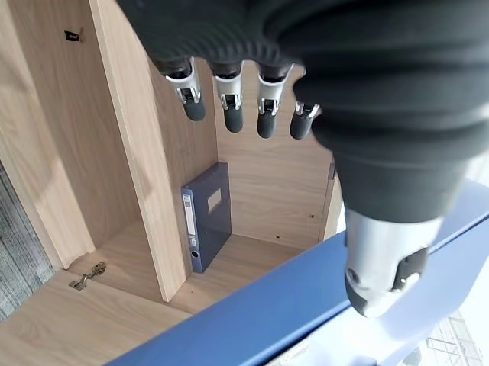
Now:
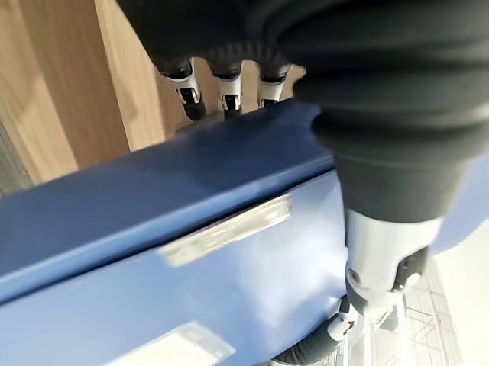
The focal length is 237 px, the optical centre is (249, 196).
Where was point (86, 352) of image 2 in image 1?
out of view
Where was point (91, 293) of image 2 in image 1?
out of view
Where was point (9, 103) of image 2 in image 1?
[30, 186]
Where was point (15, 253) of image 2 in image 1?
out of view
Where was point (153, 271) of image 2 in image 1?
out of view
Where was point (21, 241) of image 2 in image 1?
out of view
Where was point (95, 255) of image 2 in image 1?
out of view
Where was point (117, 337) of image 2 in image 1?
out of view
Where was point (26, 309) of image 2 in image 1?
out of view
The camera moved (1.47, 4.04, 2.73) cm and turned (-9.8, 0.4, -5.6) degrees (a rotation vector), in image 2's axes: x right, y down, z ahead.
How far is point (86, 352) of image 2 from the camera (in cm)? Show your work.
Same point in image 1: out of view, so can't triangulate
Estimated depth: about 11.5 cm
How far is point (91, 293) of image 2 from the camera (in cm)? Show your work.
Same point in image 1: out of view, so can't triangulate
Estimated depth: about 8.9 cm
